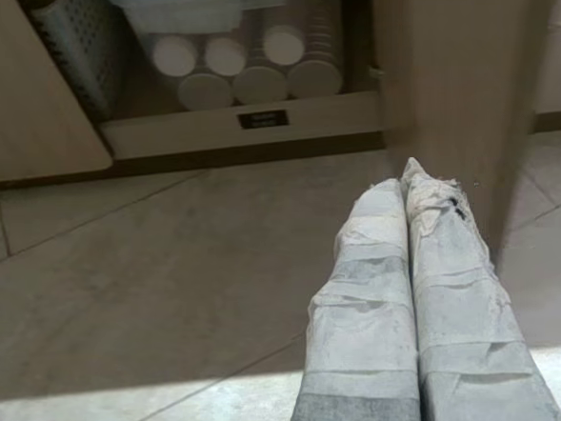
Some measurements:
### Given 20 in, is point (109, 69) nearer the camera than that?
no

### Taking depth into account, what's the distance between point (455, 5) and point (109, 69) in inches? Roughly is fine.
They're about 28 in apart.

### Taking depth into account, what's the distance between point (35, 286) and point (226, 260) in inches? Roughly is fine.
~11 in

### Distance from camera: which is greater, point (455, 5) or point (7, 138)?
Point (7, 138) is the more distant one.

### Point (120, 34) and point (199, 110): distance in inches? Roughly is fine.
Estimated: 8 in.

